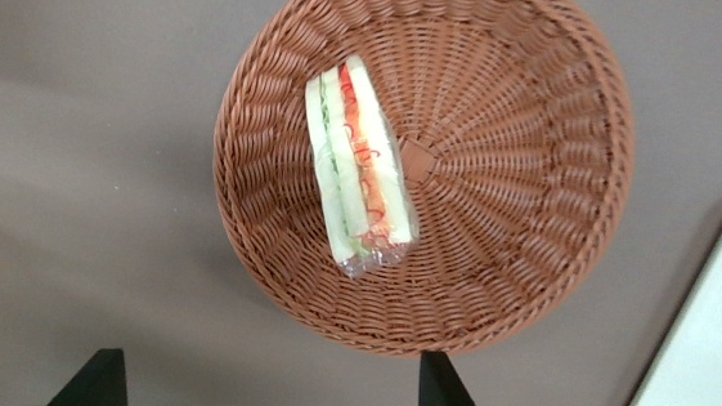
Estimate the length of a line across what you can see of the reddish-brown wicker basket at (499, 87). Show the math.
Actual size ≈ 28.9 cm
Opposite edges: (215, 158), (633, 142)
Size in the image = √((633 - 215)² + (158 - 142)²) = 418 px
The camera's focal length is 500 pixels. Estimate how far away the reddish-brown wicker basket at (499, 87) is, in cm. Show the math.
Depth = focal length · actual size / size in the image = 500 · 28.9 / 418 = 34.6 cm
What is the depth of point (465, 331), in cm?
38.4
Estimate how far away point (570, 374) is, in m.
0.445
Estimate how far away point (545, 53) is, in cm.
35.3
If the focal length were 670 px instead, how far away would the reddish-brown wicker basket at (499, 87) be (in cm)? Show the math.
Depth = focal length · actual size / size in the image = 670 · 28.9 / 418 = 46.3 cm
